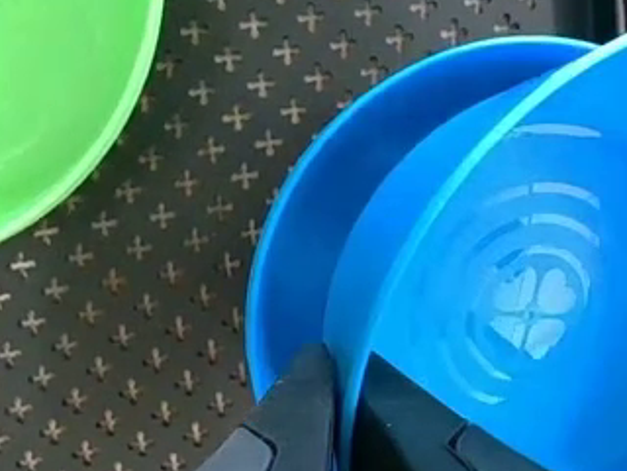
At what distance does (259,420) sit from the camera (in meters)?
0.074

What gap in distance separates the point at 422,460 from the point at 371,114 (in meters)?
0.086

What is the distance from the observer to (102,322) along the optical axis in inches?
6.86

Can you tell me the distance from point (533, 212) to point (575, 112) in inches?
0.82

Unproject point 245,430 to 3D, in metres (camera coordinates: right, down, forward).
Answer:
(-0.008, 0.022, 0.072)

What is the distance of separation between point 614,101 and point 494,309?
45 millimetres

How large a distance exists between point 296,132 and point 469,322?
3.01 inches

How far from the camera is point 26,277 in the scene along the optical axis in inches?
6.70

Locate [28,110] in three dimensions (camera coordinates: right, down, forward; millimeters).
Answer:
(-70, -31, 156)

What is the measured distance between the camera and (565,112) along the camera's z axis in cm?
11.6

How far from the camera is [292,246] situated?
0.451 feet

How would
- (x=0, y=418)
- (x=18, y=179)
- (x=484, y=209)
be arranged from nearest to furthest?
1. (x=484, y=209)
2. (x=18, y=179)
3. (x=0, y=418)

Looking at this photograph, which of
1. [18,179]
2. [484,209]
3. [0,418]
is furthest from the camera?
[0,418]

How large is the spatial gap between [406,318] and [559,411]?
4.5 centimetres

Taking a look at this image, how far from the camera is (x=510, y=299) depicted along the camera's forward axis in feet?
0.436

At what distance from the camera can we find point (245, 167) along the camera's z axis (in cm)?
17.9

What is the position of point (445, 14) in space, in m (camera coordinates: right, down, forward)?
(0.037, -0.062, 0.185)

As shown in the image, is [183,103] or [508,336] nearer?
[508,336]

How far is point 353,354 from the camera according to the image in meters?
0.086

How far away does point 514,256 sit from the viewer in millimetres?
130

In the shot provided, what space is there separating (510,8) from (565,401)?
11.1 cm

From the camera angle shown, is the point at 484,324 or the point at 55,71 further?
the point at 55,71

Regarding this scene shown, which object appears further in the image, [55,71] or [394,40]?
[394,40]
